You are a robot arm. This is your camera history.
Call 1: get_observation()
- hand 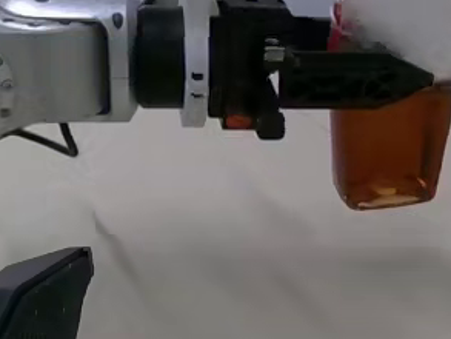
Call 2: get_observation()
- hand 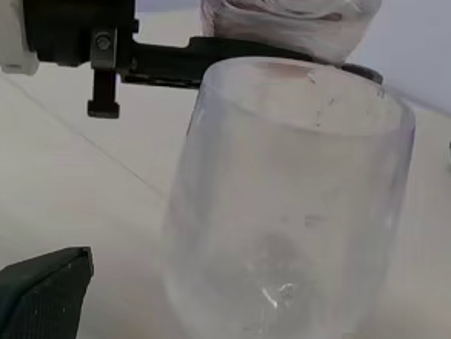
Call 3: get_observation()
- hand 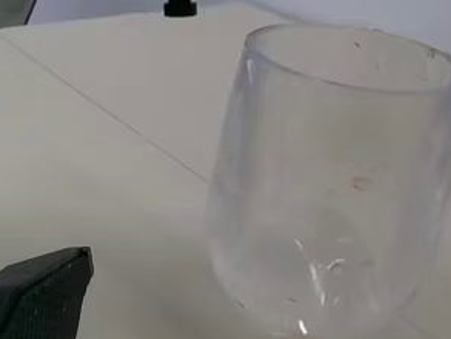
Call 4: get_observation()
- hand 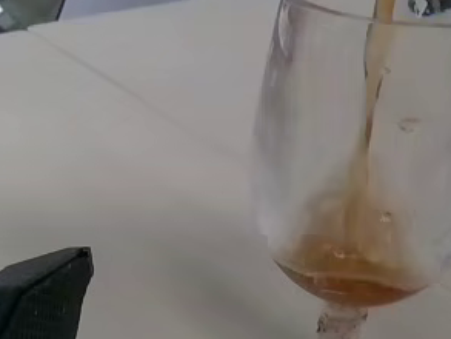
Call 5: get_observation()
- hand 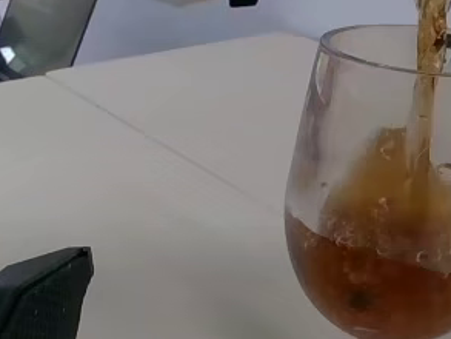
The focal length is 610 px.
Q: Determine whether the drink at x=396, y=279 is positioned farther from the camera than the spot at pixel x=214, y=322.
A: no
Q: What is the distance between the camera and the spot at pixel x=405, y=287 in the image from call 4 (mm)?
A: 162
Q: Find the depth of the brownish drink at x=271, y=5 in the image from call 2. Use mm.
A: 187
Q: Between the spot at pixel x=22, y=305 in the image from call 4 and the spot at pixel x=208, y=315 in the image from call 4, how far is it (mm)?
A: 245
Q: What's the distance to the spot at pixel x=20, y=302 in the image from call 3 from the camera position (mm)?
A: 73
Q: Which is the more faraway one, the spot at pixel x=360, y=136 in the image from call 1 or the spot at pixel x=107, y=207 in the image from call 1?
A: spot at pixel x=107, y=207 in the image from call 1
